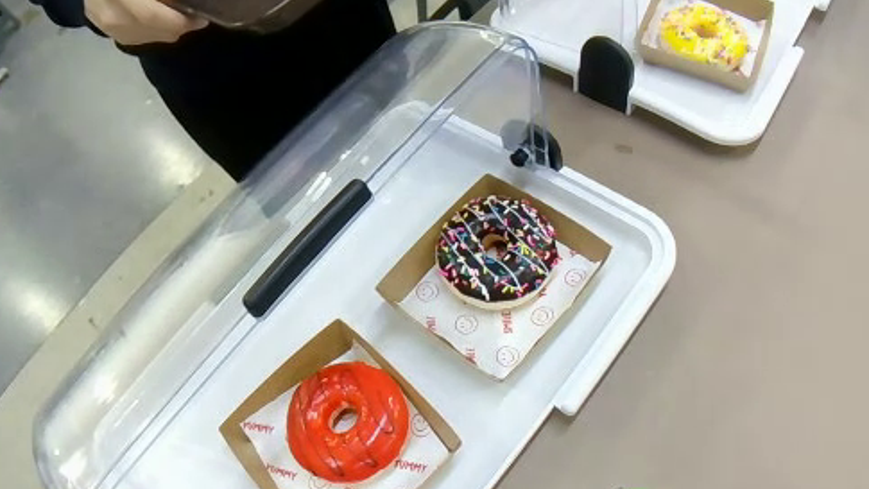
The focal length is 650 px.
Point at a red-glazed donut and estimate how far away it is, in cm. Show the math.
Position in the image: (348, 387)
Endpoints: (287, 422), (407, 422)
Apparent size = 407 − 287 = 120 px
Actual size ≈ 8.9 cm
Distance from the camera = focal length × actual size / apparent size = 650 × 8.9 / 120 = 48.2 cm
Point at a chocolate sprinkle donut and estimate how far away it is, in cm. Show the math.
Position in the image: (495, 253)
Endpoints: (457, 212), (535, 291)
Apparent size = √((535 − 457)² + (291 − 212)²) = 111 px
Actual size ≈ 9.0 cm
Distance from the camera = focal length × actual size / apparent size = 650 × 9.0 / 111 = 52.7 cm
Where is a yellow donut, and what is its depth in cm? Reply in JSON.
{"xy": [697, 33], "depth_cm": 57.3}
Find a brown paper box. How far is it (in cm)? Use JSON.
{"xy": [335, 339], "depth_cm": 49.9}
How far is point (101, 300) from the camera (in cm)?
179.4
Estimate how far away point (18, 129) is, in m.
2.288
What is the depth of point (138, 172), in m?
2.003
